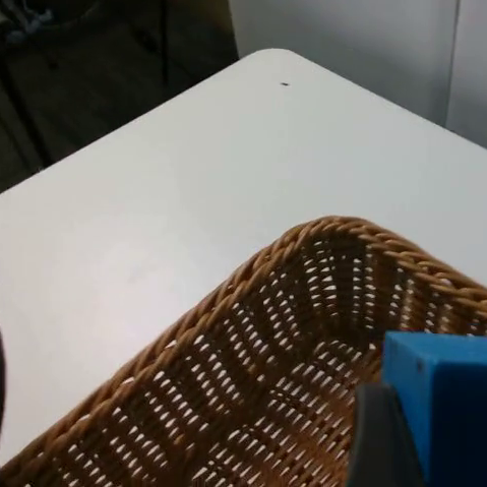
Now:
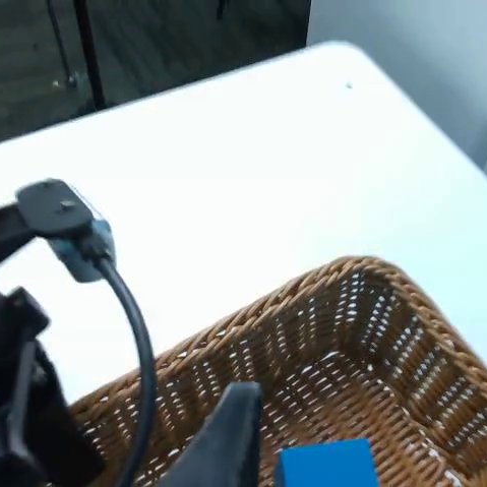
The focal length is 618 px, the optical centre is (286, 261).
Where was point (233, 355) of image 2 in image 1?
[196, 368]
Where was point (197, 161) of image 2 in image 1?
[142, 193]
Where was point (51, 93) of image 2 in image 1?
hidden
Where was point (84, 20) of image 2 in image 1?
[22, 107]
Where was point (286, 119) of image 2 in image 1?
[227, 131]
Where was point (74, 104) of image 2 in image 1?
hidden
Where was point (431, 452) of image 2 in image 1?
hidden
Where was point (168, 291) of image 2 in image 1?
[134, 330]
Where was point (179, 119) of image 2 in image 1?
[116, 159]
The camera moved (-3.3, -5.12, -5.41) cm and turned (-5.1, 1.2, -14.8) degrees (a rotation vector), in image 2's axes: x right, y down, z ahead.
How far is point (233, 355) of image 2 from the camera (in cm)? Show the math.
Match in image 1: (196, 368)
Lens distortion: small
Corrected for the turn = (196, 368) rotated by (5.1, -1.2, 14.8) degrees = (167, 285)
Parallax in y = 285 - 355 = -70 px
Pixels from centre = 285 - 261 = 24 px
Depth = (focal length * move down - pixels from centre * move ahead) / parallax = (618 * (-5.12) - 24 * (-5.41)) / (-70) = (-3164.16 - (-129.84)) / (-70) = -3034.32 / (-70) = 43.3 cm
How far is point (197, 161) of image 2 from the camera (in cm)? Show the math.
Match in image 1: (142, 193)
Lens distortion: small
Corrected for the turn = (142, 193) rotated by (5.1, -1.2, 14.8) degrees = (156, 100)
Parallax in y = 100 - 161 = -61 px
Pixels from centre = 100 - 261 = -161 px
Depth = (focal length * move down - pixels from centre * move ahead) / parallax = (618 * (-5.12) - (-161) * (-5.41)) / (-61) = (-3164.16 - 871.01) / (-61) = -4035.17 / (-61) = 66.2 cm
